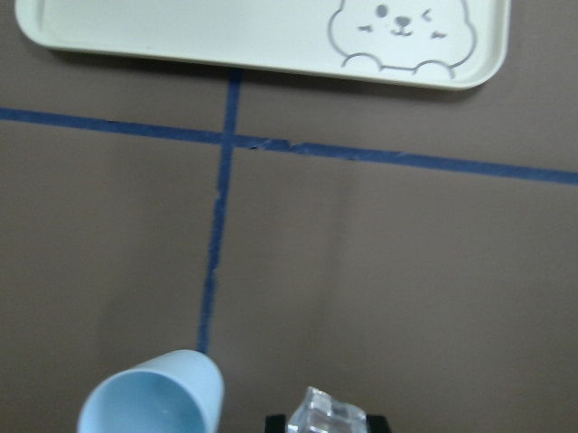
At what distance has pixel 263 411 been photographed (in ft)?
1.03

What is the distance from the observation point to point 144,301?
324mm

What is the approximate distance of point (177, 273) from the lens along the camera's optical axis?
323 millimetres

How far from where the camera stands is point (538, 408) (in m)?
0.30

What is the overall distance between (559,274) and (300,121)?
226mm

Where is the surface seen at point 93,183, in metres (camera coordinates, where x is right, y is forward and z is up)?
(-0.155, 0.330, 0.025)

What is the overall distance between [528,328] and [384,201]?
14.2 cm

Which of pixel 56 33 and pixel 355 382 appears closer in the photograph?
pixel 355 382

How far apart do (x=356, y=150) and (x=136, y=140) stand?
6.79 inches

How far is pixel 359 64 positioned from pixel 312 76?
3.7cm

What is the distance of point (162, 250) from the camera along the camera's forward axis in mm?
325

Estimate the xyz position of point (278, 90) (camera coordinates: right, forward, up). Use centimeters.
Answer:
(-0.9, 32.7, 9.8)

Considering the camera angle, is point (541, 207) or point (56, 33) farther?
point (56, 33)

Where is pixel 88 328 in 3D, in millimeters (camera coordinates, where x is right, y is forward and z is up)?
(-157, 325, -89)

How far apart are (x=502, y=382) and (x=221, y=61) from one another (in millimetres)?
320

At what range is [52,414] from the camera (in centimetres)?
32.2

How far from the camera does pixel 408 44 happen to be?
32.1cm

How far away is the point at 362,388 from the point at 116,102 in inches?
11.52

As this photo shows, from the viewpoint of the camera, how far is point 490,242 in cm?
31.3

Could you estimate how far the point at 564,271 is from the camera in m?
0.31
